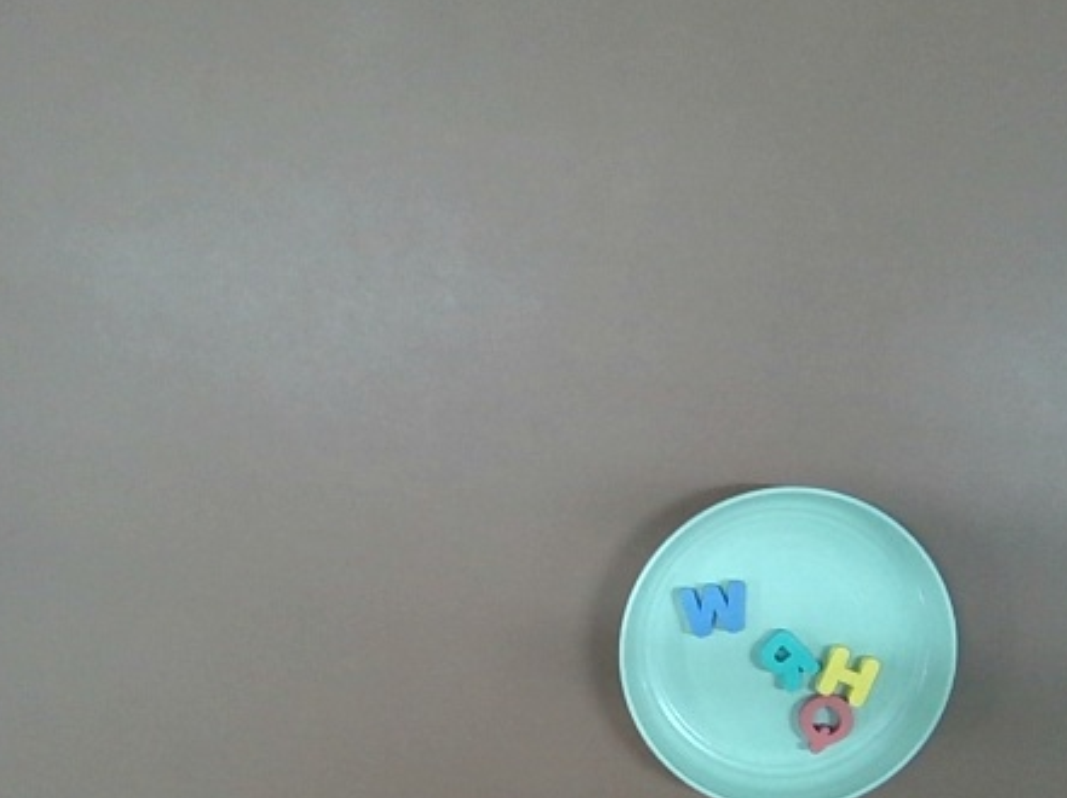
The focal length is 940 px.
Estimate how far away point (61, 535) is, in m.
0.587
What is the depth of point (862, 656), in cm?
57.6
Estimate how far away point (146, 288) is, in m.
0.563
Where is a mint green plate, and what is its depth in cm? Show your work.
Location: (831, 569)
Opposite edges: (620, 649), (954, 649)
Size in the image = 954 − 620 = 334 px
True size ≈ 19.8 cm
Distance from the camera = focal length × true size ÷ size in the image = 940 × 19.8 ÷ 334 = 55.7 cm
